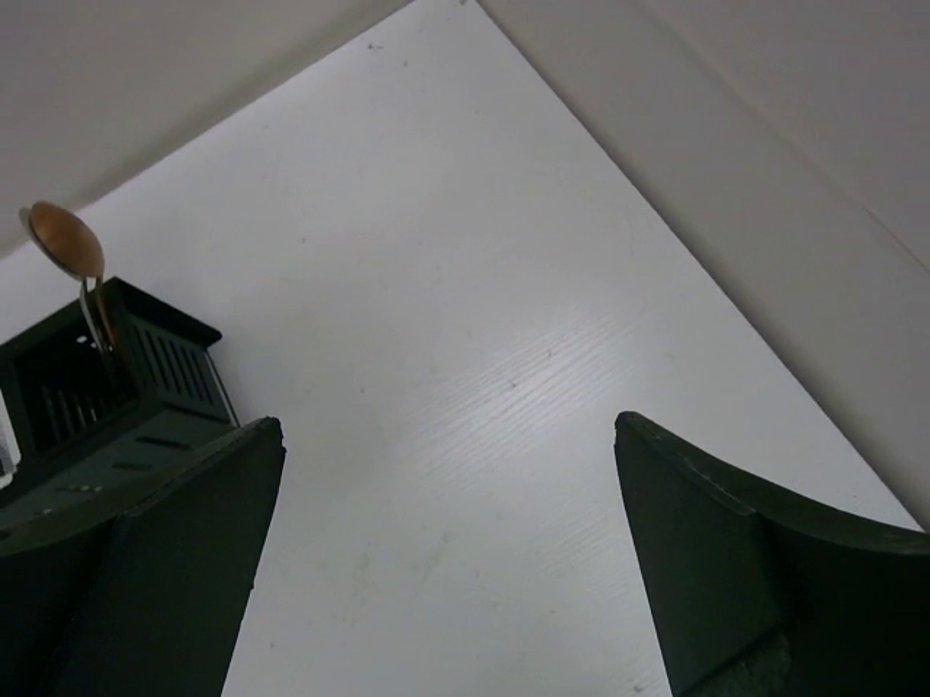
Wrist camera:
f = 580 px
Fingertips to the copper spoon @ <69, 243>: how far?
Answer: Approximately 0.309 m.
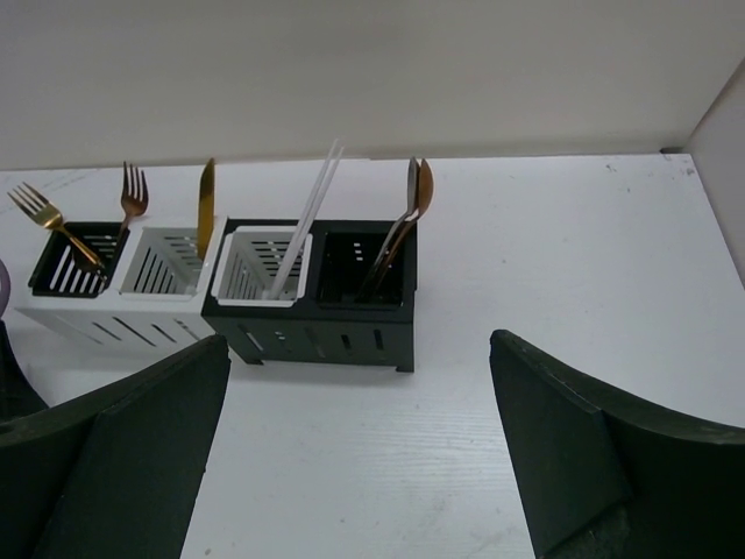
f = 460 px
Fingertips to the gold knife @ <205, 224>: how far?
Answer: Approximately 0.341 m.
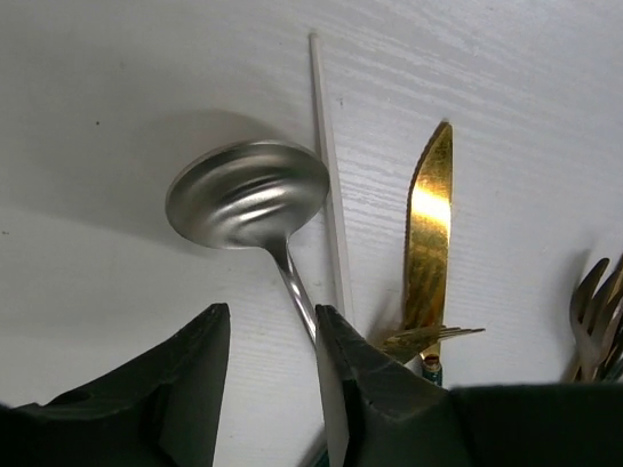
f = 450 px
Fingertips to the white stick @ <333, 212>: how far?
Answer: Approximately 0.040 m.
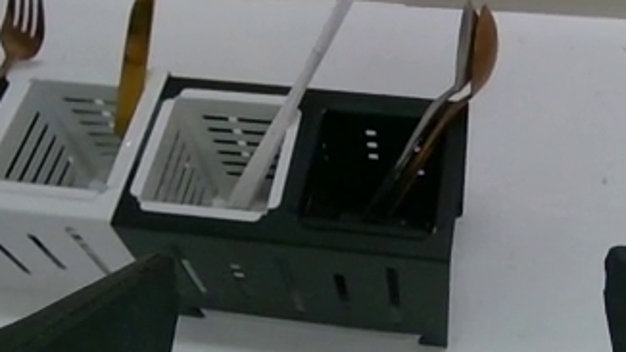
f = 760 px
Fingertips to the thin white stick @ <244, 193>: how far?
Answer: Approximately 0.331 m.
